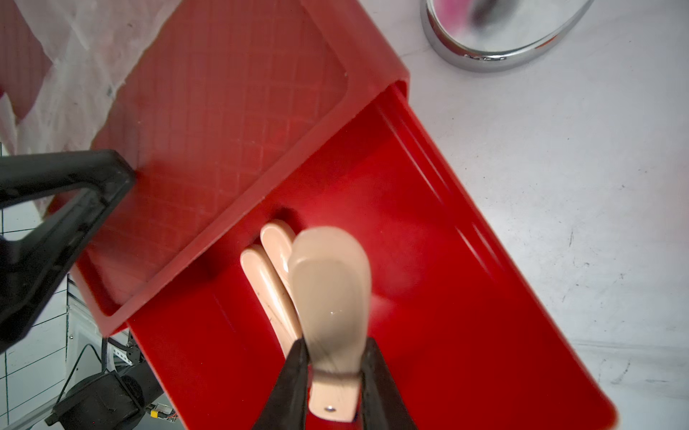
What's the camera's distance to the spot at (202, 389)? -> Estimated at 149 millimeters.
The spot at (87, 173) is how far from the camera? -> The spot at (87, 173) sits about 98 millimeters away.
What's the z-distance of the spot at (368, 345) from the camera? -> I'd estimate 89 millimeters.
